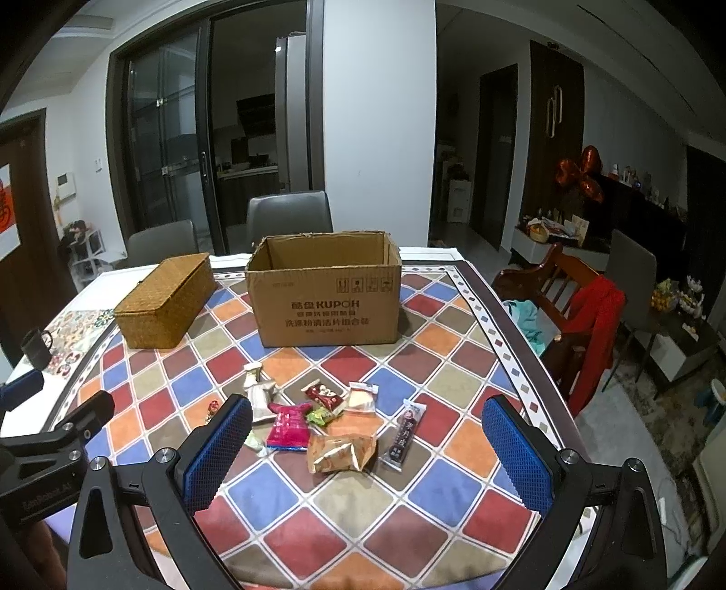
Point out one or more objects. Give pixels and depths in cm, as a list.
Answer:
- snacks [318, 418]: 33.5 cm

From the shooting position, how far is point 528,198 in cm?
212.8

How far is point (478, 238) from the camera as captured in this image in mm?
3097

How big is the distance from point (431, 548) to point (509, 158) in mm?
3101

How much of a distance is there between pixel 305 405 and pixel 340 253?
0.960ft

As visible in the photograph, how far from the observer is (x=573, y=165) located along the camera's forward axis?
5.791ft

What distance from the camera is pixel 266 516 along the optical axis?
9.24 inches

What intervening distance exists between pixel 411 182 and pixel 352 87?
0.633 metres

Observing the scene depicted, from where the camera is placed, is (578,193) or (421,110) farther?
(578,193)

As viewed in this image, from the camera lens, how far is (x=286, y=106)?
4.281ft

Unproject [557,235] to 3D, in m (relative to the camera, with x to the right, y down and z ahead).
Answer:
(1.648, -0.668, 1.952)

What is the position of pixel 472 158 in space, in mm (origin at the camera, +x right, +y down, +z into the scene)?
(1354, -1991, 3053)

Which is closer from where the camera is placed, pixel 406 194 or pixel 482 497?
pixel 482 497

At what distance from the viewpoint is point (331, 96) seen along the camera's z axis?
1117 mm

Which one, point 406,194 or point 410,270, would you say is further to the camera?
point 406,194

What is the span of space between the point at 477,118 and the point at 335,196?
2.687m

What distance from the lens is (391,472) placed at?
0.955 ft

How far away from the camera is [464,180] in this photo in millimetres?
3202
